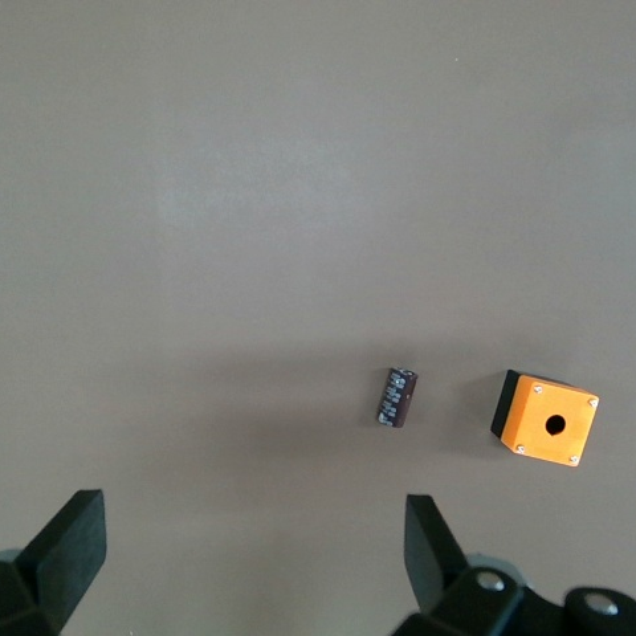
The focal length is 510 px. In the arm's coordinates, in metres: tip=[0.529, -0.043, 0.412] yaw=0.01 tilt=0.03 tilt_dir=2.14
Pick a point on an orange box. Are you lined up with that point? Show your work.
Orange box: at (545, 416)
Spot straight below the gripper: (285, 339)
Error right in the picture ≈ 0.263 m
Error up in the picture ≈ -0.076 m
Picture right, in the arm's axes = (cos(yaw), sin(yaw)) = (cos(0.01), sin(0.01)) = (1.000, 0.010)
Picture up, in the arm's axes = (-sin(yaw), cos(yaw)) = (-0.010, 1.000)
Move = error right · picture right + error up · picture up = 0.263 · (1.000, 0.010) + (-0.076) · (-0.010, 1.000) = (0.264, -0.073) m
Goal = tip + move = (0.529, -0.043) + (0.264, -0.073) = (0.793, -0.116) m
Length of the move = √(0.264² + (-0.073)²) = 0.274 m
Lined up (within 0.02 m)? 0.274 ≥ 0.02, so no
